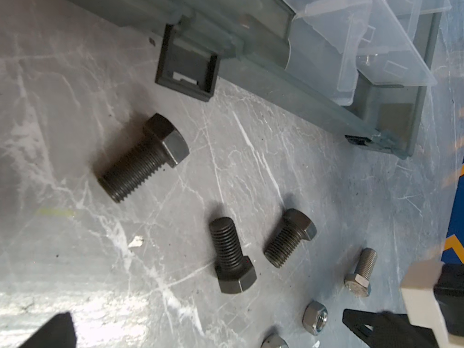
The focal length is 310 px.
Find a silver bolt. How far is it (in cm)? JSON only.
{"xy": [357, 281], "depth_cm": 32.6}
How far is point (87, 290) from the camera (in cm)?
14.8
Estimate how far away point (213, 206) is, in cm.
19.6
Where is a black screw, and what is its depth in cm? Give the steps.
Location: (163, 146)
Edge pixels: (106, 191), (177, 129)
Apparent span = √((177 − 106)² + (191 − 129)²) = 94 px
Physical span ≈ 4.0 cm
Depth = focal length × physical span / apparent span = 310 × 4.0 / 94 = 13.2 cm
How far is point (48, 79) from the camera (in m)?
0.126
